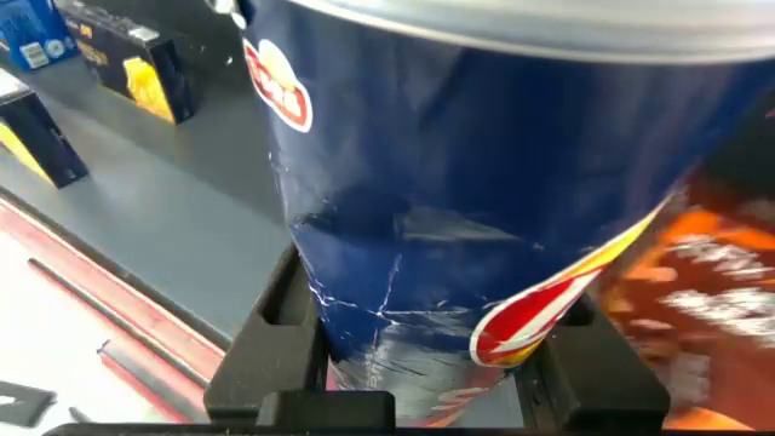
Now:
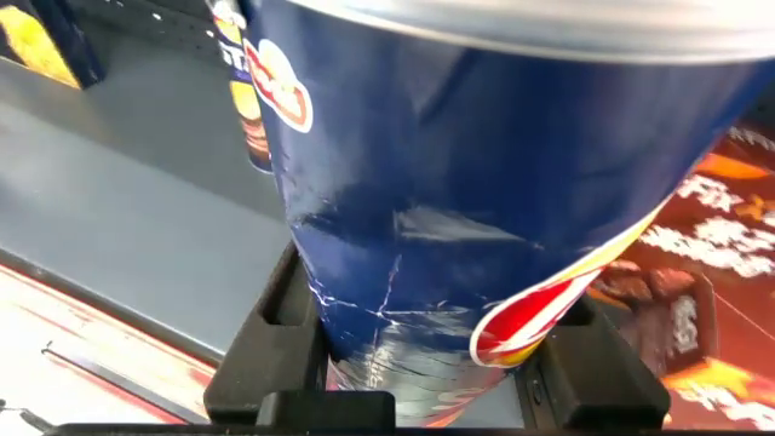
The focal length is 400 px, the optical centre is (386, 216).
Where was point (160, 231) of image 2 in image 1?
[226, 250]
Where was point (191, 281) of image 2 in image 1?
[248, 297]
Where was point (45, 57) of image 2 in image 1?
[152, 97]
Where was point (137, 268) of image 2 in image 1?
[203, 280]
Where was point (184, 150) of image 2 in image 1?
[253, 181]
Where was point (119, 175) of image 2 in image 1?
[197, 198]
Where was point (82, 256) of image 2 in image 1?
[161, 265]
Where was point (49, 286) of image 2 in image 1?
[134, 288]
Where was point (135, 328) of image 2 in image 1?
[196, 333]
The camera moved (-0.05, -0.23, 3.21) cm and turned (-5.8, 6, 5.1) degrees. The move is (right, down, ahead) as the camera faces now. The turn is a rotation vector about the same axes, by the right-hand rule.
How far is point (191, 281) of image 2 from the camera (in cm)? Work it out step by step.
In image 1: (248, 297)
Lens distortion: small
With the camera's turn undone = (248, 297) rotated by (5.8, -6, -5.1) degrees = (208, 272)
Parallax in x = 208 − 191 = 17 px
Pixels from centre = 208 − 386 = -178 px
Depth = (focal length × move right − pixels from centre × move ahead) ÷ parallax = (400 × (-0.05) − (-178) × 3.21) ÷ 17 = (-20 − (-571.38)) ÷ 17 = 551.38 ÷ 17 = 32.4 cm
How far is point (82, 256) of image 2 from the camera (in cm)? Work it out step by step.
In image 1: (161, 265)
Lens distortion: small
With the camera's turn undone = (161, 265) rotated by (5.8, -6, -5.1) degrees = (109, 249)
Parallax in x = 109 − 82 = 27 px
Pixels from centre = 109 − 386 = -277 px
Depth = (focal length × move right − pixels from centre × move ahead) ÷ parallax = (400 × (-0.05) − (-277) × 3.21) ÷ 27 = (-20 − (-889.17)) ÷ 27 = 869.17 ÷ 27 = 32.2 cm
